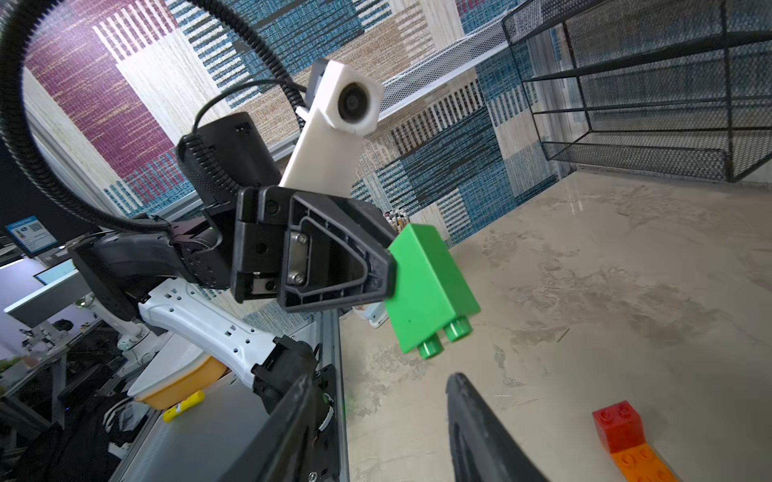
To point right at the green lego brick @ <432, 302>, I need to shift 2 cm right and 3 cm up.
